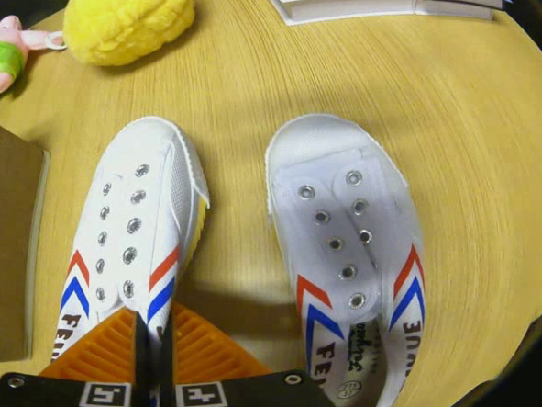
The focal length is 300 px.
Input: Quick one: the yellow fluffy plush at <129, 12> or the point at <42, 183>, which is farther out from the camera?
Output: The point at <42, 183> is farther.
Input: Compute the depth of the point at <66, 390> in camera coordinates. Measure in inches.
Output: The camera is 2.1 in from the point at <66, 390>.
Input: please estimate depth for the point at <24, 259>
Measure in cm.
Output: I'd estimate 20.4 cm.
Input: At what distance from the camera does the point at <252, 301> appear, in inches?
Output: 7.7 in, roughly.
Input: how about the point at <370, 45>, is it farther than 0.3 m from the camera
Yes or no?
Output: No.
